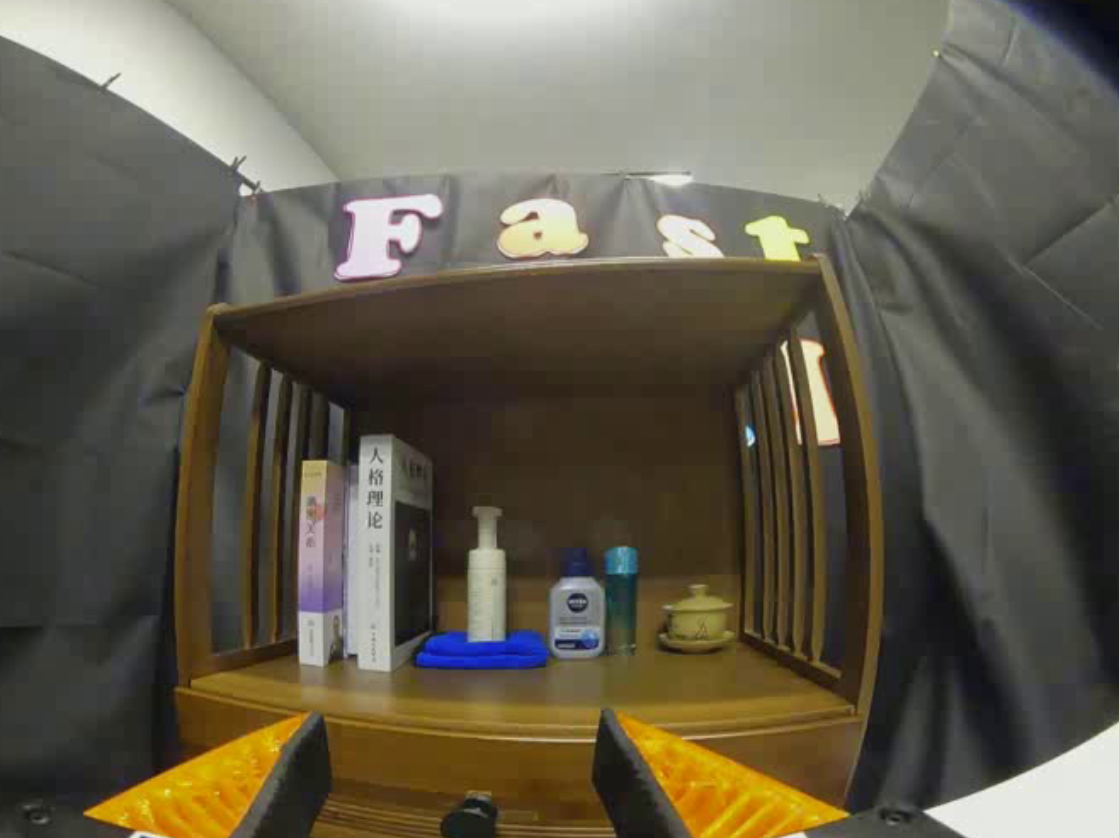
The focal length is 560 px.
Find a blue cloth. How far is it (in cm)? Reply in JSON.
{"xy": [453, 655], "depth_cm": 54.2}
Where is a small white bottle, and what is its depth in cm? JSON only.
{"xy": [483, 561], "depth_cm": 61.9}
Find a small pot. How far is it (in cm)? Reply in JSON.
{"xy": [703, 612], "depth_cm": 57.0}
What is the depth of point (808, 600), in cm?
44.9
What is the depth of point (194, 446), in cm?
43.5
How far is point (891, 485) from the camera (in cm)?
108.4
